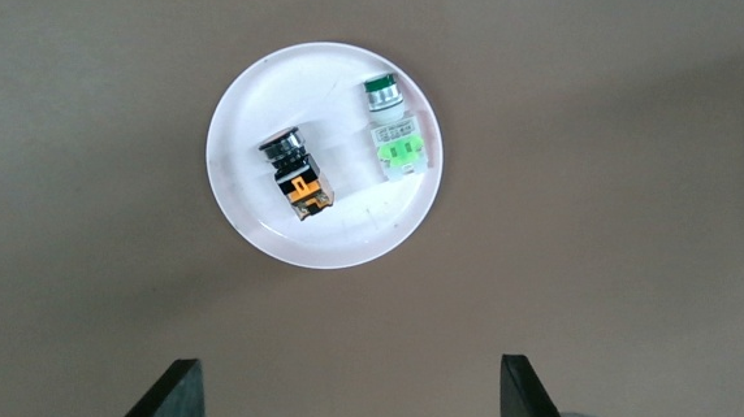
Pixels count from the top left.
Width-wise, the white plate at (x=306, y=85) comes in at 187 mm.
